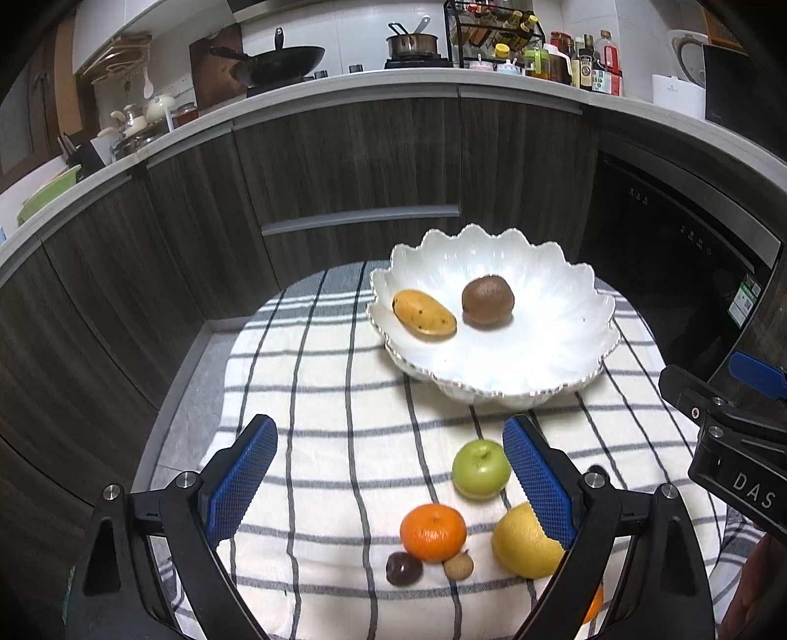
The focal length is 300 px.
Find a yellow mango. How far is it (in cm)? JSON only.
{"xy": [424, 315], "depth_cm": 32.5}
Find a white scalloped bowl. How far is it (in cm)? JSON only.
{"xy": [541, 355], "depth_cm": 31.5}
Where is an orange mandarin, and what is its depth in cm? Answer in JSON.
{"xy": [433, 532], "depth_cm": 17.3}
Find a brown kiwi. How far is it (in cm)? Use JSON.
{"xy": [488, 301], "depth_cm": 32.8}
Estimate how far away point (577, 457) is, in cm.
23.0
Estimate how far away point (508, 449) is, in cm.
10.6
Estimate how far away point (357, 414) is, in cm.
29.2
